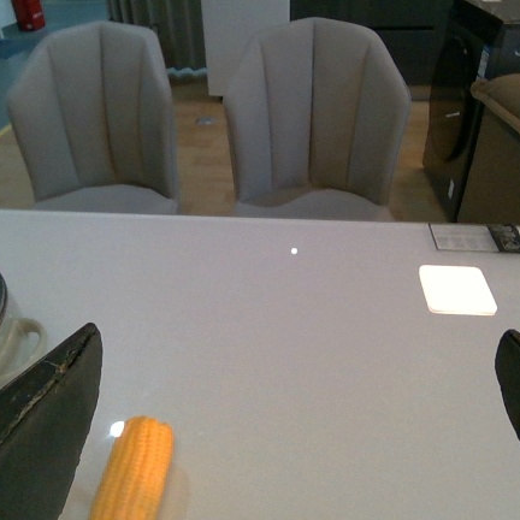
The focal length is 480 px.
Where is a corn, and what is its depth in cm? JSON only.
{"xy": [131, 472], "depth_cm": 37.3}
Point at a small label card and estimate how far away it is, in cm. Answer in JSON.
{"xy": [478, 238], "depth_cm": 75.2}
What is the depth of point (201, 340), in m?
0.580
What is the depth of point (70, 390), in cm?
8.5
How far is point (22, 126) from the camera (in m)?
1.234
